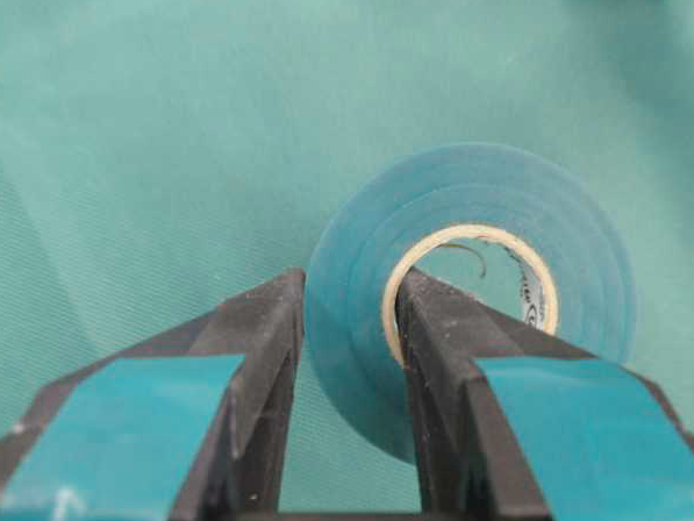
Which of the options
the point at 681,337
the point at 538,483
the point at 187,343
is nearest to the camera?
the point at 538,483

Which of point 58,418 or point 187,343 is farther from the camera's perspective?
point 187,343

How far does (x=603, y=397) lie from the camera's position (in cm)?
9.0

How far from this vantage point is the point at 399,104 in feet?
0.791

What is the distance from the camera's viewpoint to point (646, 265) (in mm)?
237

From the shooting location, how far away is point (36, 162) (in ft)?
0.796

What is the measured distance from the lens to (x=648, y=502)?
2.75 inches

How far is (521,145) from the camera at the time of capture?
24.0 cm

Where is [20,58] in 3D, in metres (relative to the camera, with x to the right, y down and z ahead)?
(-0.109, -0.068, 0.244)

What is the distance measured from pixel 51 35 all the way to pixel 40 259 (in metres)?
0.075

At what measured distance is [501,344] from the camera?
0.361ft

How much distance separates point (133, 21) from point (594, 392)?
0.679 feet

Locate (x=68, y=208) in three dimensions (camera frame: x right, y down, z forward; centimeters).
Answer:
(-9.2, -1.7, 24.2)

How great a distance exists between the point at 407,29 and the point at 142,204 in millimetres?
104

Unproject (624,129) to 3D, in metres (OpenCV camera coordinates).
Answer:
(0.089, -0.042, 0.239)

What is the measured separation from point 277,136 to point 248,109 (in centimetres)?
1.3

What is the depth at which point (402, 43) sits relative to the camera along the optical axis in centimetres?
24.2

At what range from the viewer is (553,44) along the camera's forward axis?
240 mm

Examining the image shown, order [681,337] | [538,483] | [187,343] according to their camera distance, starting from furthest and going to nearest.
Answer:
[681,337]
[187,343]
[538,483]

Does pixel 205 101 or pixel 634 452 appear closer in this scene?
pixel 634 452

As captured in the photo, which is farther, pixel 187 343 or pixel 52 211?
pixel 52 211

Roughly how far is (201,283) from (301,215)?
39 mm

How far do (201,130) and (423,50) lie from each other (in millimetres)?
77
